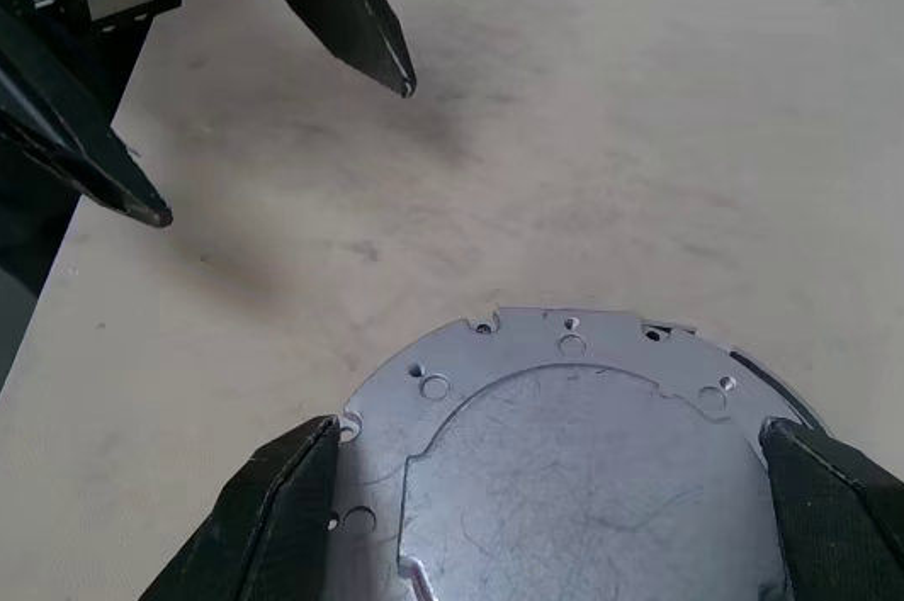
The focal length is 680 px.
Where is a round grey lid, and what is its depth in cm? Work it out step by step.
Position in the image: (556, 571)
Opposite edges: (333, 530), (776, 527)
Size in pixels = √((776 - 333)² + (530 - 527)²) = 443 px
Actual size ≈ 6.3 cm
Depth = focal length · actual size / size in pixels = 680 · 6.3 / 443 = 9.7 cm
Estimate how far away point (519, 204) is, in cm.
19.7
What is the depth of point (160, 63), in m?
0.238
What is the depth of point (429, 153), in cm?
21.1
